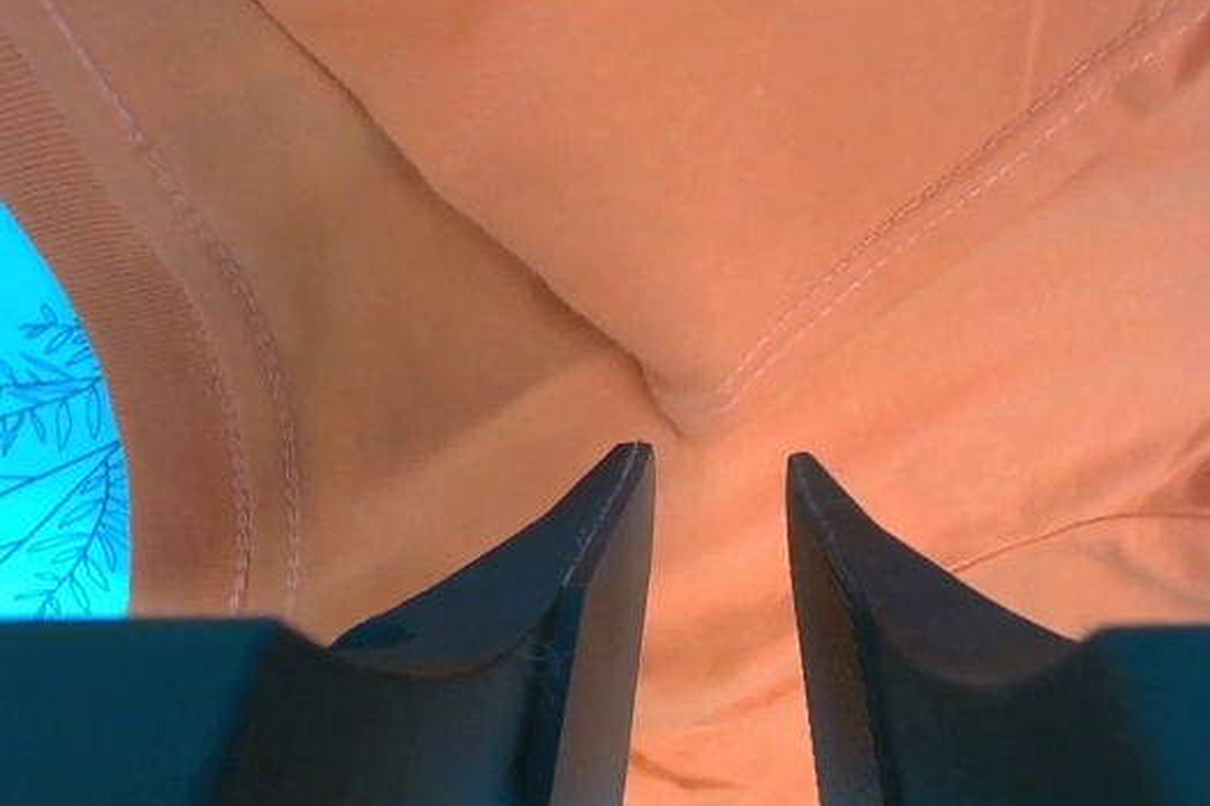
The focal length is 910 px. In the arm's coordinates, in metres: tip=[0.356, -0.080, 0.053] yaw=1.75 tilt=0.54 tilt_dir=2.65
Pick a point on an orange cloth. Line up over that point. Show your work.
Orange cloth: pixel (957, 146)
Spot straight below the gripper: (649, 368)
Error right in the picture ≈ 0.066 m
Error up in the picture ≈ 0.039 m
Picture right, in the arm's axes = (cos(yaw), sin(yaw)) = (cos(1.75), sin(1.75)) = (-0.178, 0.984)
Picture up, in the arm's axes = (-sin(yaw), cos(yaw)) = (-0.984, -0.178)
Move = error right × picture right + error up × picture up = 0.066 × (-0.178, 0.984) + 0.039 × (-0.984, -0.178) = (-0.050, 0.058) m
Goal = tip + move = (0.356, -0.080) + (-0.050, 0.058) = (0.306, -0.022) m
Distance to move = √((-0.050)² + 0.058²) = 0.077 m
Lined up before moving (within 0.02 m)? 0.077 ≥ 0.02, so no
